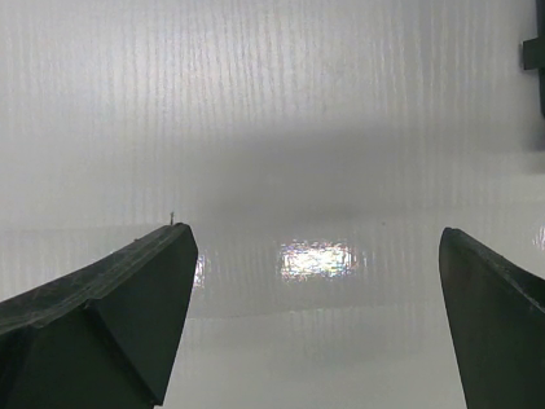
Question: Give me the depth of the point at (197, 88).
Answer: Its depth is about 23.2 centimetres.

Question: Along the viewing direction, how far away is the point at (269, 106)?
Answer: Looks like 23.4 centimetres.

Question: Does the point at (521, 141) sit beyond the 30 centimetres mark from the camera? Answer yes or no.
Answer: no

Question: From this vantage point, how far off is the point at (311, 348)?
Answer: The point at (311, 348) sits about 25.6 centimetres away.

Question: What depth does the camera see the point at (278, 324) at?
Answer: Maybe 25.3 centimetres.

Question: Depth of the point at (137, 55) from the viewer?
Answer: Maybe 22.9 centimetres.

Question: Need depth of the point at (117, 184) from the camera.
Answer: The point at (117, 184) sits about 23.9 centimetres away.

